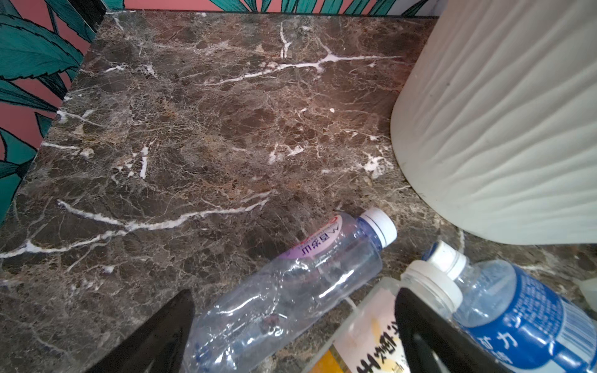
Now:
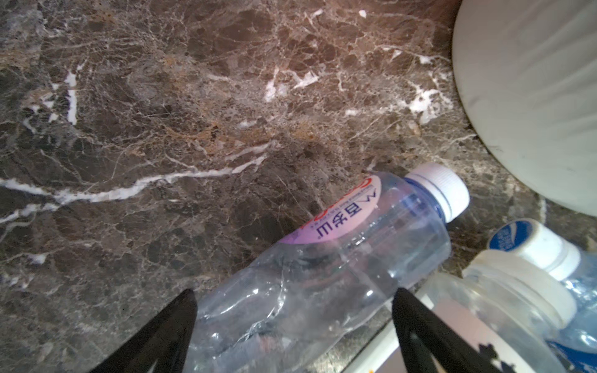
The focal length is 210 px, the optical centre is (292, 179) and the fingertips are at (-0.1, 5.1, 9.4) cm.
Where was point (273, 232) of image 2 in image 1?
[271, 252]
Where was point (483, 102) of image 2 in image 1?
[409, 165]
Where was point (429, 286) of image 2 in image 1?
[379, 287]
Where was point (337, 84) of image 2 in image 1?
[316, 153]
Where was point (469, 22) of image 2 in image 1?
[399, 116]
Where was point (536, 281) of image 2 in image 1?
[438, 278]
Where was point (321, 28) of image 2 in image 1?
[305, 119]
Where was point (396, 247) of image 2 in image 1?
[349, 262]
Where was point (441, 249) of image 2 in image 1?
[377, 263]
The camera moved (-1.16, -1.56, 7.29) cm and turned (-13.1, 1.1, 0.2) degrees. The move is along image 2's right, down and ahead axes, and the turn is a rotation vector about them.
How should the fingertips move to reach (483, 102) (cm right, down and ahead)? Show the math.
Same point in image 1: (409, 165)
Lens distortion: small
Corrected for the turn = (409, 165) rotated by (13.1, -1.1, -0.2) degrees = (408, 115)
Shift in x = 408 - 483 = -75 px
Pixels from centre = 408 - 292 = 116 px
Depth = (focal length * move right - pixels from centre * move ahead) / shift = (210 * (-1.16) - 116 * 7.29) / (-75) = (-243.6 - 845.64) / (-75) = -1089.24 / (-75) = 14.5 cm
Right of the camera ~ 13.3 cm
Down from the camera ~ -5.0 cm
Offset = (right, down, depth) - fingertips = (13.3, -5.0, 14.5) - (-0.1, 5.1, 9.4) = (13.4, -10.1, 5.1) cm
Between the fingers? no
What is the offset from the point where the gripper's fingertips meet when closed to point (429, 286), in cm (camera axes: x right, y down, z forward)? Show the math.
Same point in image 1: (379, 287)
Lens distortion: small
Corrected for the turn = (379, 287) rotated by (13.1, -1.1, -0.2) degrees = (368, 231)
Shift in x = 368 - 429 = -61 px
Pixels from centre = 368 - 292 = 76 px
Depth = (focal length * move right - pixels from centre * move ahead) / shift = (210 * (-1.16) - 76 * 7.29) / (-61) = (-243.6 - 554.04) / (-61) = -797.64 / (-61) = 13.1 cm
Right of the camera ~ 8.6 cm
Down from the camera ~ 6.2 cm
Offset = (right, down, depth) - fingertips = (8.6, 6.2, 13.1) - (-0.1, 5.1, 9.4) = (8.7, 1.1, 3.7) cm
Between the fingers? no
